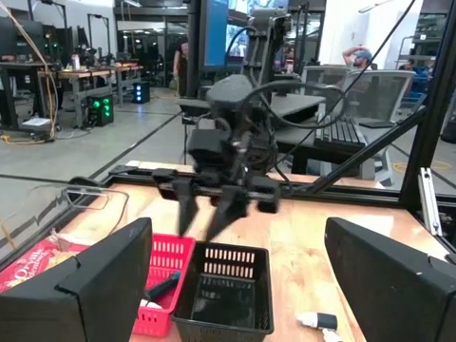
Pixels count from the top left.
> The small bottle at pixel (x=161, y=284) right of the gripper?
No.
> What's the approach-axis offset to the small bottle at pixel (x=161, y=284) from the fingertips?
~26.8 centimeters.
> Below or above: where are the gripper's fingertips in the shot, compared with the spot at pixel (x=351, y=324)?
Above.
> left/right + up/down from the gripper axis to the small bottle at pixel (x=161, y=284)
8.0 centimeters to the left, 24.7 centimeters down.
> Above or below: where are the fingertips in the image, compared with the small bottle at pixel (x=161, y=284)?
Above.
